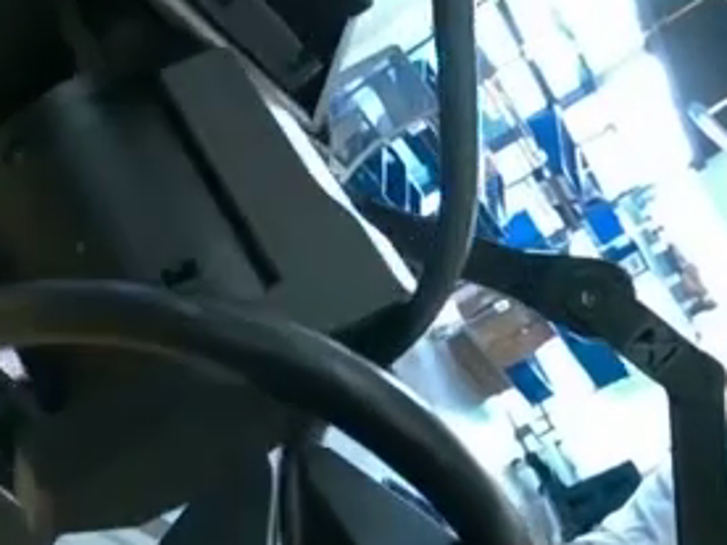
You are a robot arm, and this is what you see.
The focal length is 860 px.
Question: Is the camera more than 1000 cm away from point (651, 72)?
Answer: no

